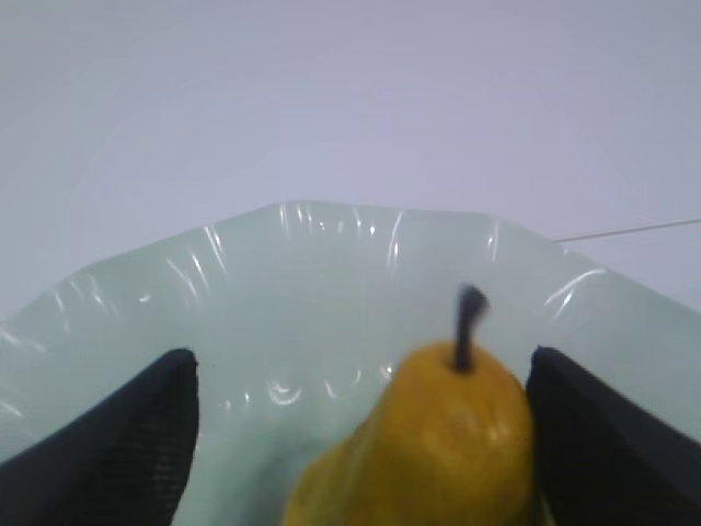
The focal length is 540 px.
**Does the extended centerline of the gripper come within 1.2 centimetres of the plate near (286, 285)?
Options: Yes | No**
No

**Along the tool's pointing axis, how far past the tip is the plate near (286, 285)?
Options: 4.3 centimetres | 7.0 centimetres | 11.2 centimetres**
7.0 centimetres

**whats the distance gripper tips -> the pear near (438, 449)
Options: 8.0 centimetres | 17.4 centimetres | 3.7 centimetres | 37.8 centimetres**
3.7 centimetres

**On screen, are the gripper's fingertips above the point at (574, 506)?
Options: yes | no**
yes

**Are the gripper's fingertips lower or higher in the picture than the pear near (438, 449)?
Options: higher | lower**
higher

